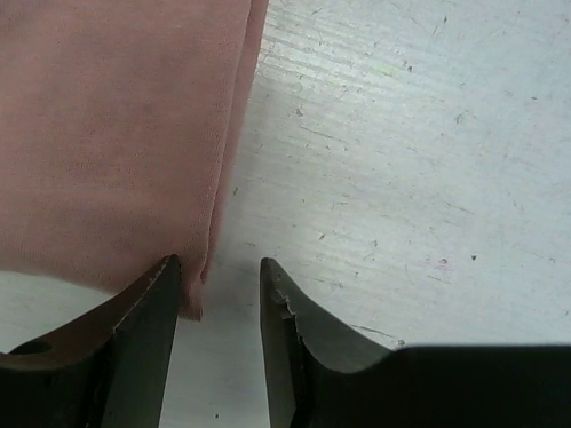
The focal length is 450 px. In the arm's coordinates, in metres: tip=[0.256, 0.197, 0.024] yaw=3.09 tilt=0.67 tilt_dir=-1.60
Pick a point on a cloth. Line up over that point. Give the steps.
Cloth: pixel (62, 80)
Going straight down, the gripper lands at: (220, 259)
Error right in the image ≈ -0.050 m
Error up in the image ≈ 0.061 m
Image right, in the arm's axes = (cos(yaw), sin(yaw)) = (cos(3.09), sin(3.09)) = (-0.999, 0.052)
Image up, in the arm's axes = (-sin(yaw), cos(yaw)) = (-0.052, -0.999)
Move = error right × image right + error up × image up = -0.050 × (-0.999, 0.052) + 0.061 × (-0.052, -0.999) = (0.047, -0.064) m
Target = tip + move = (0.256, 0.197) + (0.047, -0.064) = (0.303, 0.133) m
Length of the move = √(0.047² + (-0.064)²) = 0.079 m
Lined up to begin with (within 0.02 m)? 0.079 ≥ 0.02, so no
